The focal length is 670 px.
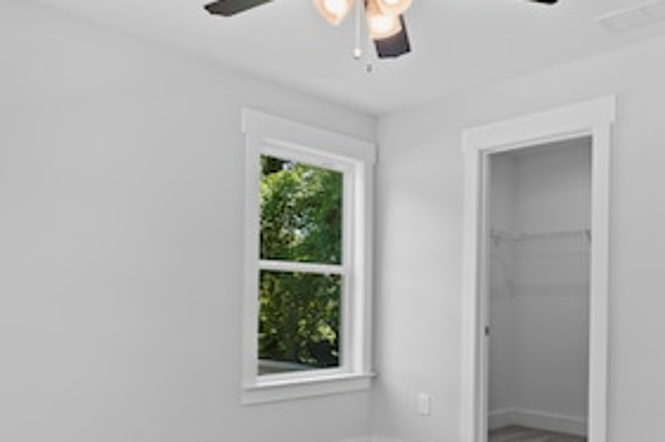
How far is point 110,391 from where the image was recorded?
332cm

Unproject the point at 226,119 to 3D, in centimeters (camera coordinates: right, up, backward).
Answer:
(-61, 57, -399)

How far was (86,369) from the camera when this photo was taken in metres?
3.25

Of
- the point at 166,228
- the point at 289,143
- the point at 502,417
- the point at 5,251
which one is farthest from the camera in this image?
the point at 502,417

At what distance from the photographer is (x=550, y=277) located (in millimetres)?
5875

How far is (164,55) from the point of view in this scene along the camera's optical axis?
3.73 metres

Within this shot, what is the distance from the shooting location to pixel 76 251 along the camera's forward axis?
3.27 metres

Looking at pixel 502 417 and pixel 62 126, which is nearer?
pixel 62 126

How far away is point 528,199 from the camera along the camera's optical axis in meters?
6.10

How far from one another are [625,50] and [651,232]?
3.18 ft

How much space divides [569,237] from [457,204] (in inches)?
74.6

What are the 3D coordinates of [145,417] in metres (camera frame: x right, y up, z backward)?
(-0.98, -1.04, -3.44)

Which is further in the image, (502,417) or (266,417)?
(502,417)

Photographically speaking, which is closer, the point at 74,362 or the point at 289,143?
the point at 74,362

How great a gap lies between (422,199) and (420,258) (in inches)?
15.7

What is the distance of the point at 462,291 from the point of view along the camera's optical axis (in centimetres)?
424

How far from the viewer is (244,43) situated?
12.0ft

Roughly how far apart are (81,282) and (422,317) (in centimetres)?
220

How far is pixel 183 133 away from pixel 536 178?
3.50 m

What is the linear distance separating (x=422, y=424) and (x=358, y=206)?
1.57m

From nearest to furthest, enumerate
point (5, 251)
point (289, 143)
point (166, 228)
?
point (5, 251) → point (166, 228) → point (289, 143)

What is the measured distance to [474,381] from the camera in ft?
13.5

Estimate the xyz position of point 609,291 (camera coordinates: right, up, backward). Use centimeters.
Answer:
(147, -39, -350)
